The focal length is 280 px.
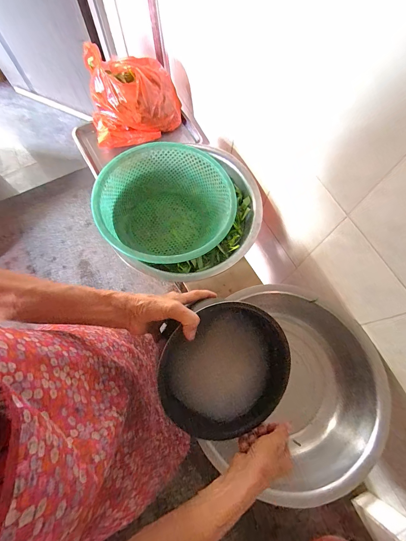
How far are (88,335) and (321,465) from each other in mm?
561

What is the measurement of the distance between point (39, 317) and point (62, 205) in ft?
4.249

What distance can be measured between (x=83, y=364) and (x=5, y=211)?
1528mm

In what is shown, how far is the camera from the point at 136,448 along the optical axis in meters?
0.400

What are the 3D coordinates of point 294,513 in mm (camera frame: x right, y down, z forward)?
(363, 974, 1154)

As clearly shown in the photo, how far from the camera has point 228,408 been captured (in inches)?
18.04

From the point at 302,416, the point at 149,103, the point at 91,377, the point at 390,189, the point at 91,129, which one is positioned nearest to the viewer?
the point at 91,377

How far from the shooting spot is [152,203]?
2.678ft

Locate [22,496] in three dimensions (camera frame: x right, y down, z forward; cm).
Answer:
(-10.2, 12.7, 15.6)

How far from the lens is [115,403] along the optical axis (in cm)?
35.6

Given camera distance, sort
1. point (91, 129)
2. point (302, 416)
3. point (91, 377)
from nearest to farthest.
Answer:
point (91, 377) < point (302, 416) < point (91, 129)

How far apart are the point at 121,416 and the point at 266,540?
1.236 metres

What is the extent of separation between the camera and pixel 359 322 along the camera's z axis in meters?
0.648

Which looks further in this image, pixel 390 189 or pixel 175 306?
pixel 390 189

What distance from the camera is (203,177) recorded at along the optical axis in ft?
2.572

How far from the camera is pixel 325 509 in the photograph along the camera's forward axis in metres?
1.145

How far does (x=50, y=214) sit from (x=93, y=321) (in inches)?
52.64

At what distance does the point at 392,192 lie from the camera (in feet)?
1.429

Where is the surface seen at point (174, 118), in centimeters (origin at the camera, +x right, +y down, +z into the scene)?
(-9.9, -50.4, 89.6)

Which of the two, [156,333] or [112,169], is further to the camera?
[112,169]

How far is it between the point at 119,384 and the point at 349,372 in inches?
22.22

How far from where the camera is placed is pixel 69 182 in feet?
4.794

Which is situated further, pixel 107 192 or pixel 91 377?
pixel 107 192
